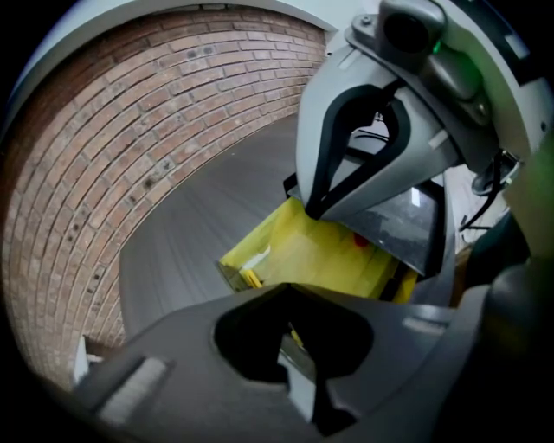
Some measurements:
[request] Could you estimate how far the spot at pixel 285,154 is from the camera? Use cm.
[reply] 38.4 cm
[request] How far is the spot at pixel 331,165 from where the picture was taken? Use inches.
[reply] 3.4 in
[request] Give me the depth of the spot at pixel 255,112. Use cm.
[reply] 54.2 cm
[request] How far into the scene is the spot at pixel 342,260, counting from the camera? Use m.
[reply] 0.169 m
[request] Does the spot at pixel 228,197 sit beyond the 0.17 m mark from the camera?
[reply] yes
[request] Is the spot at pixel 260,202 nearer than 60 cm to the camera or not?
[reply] yes
